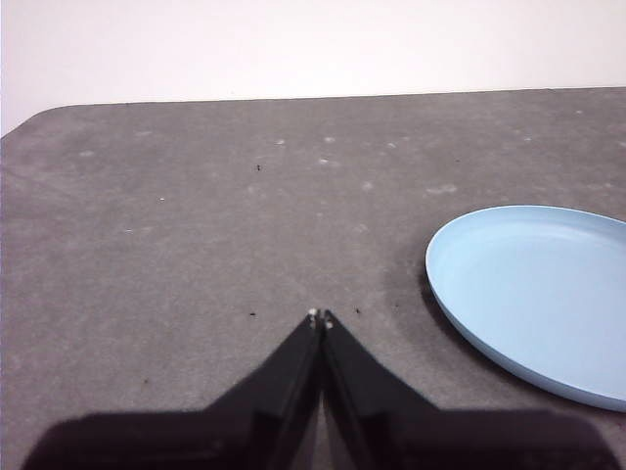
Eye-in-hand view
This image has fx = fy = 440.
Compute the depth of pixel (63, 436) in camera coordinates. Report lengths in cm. 5.4 cm
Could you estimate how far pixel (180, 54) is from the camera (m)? 0.693 m
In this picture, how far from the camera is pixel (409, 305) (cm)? 31.3 cm
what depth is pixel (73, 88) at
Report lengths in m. 0.699 m
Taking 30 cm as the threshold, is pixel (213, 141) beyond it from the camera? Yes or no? yes
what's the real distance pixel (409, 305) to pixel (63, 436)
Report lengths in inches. 10.9 in
